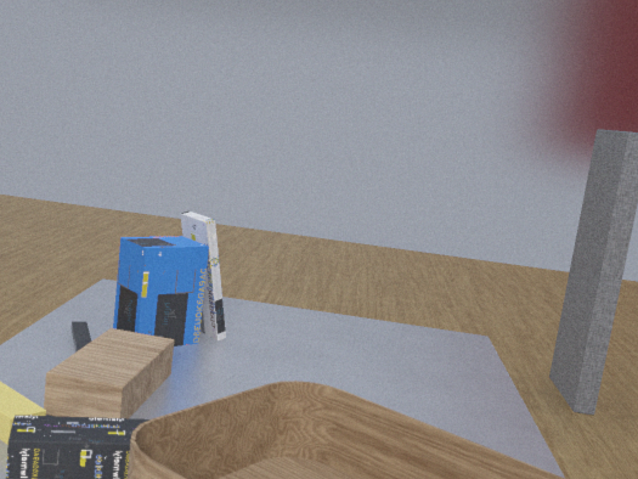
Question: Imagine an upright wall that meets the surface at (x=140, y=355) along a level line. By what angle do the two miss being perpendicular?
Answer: 0°

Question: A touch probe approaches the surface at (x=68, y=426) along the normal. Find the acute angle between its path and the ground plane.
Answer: 90°

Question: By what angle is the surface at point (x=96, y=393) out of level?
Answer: 90°

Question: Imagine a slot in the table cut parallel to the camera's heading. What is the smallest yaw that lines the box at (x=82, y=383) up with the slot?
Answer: 6°

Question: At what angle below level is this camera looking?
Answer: 10°

